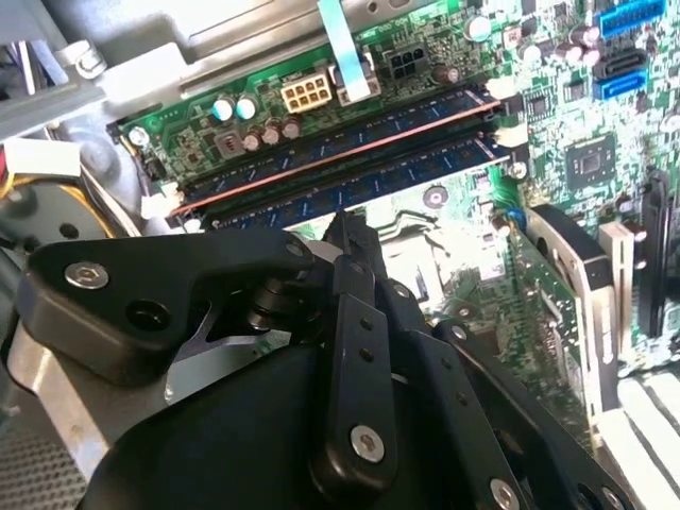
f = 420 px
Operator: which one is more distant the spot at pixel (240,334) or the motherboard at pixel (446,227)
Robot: the motherboard at pixel (446,227)
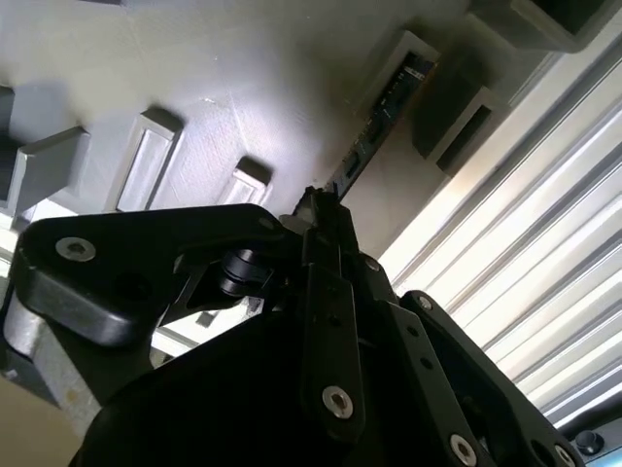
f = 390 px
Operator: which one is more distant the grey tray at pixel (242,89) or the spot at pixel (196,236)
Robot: the grey tray at pixel (242,89)
